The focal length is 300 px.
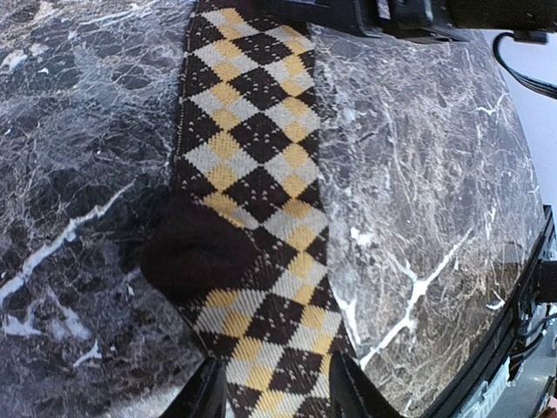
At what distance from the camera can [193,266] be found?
12.2 cm

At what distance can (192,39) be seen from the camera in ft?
0.46

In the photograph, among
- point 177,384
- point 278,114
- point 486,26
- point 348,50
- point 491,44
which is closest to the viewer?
point 486,26

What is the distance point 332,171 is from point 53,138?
14.9 cm

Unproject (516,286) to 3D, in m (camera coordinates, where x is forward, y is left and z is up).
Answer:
(0.286, -0.317, -0.099)

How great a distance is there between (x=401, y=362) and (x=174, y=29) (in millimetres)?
259

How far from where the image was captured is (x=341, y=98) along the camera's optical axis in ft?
0.60

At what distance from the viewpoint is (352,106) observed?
0.19 m

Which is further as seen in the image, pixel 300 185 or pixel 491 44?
pixel 491 44

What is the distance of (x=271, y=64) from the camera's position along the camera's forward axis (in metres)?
0.16

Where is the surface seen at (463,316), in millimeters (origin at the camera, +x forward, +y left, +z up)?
(220, -174, -96)

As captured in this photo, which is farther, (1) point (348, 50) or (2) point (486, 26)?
(1) point (348, 50)

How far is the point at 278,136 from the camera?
0.15 meters

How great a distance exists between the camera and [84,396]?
0.10 m

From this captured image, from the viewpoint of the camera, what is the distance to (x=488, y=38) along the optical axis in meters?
0.37

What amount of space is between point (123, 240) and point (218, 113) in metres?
0.07

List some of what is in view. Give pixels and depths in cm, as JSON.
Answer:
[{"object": "argyle sock", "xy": [252, 175], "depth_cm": 14.4}, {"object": "black rail", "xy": [478, 373], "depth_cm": 23.0}]

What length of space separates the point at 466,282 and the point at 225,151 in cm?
23.7
